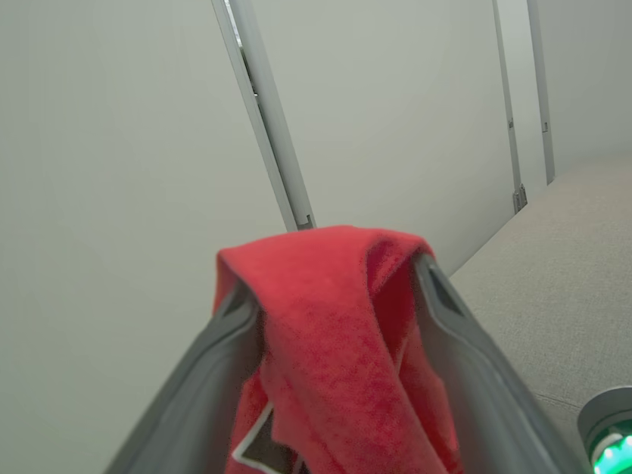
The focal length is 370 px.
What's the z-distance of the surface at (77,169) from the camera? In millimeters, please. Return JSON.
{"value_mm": 531}
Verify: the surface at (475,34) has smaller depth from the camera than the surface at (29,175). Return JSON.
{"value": false}
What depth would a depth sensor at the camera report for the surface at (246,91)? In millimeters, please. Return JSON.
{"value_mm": 685}
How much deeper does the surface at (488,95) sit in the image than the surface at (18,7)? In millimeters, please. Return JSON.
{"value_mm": 757}
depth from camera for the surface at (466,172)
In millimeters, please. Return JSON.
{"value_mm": 1175}
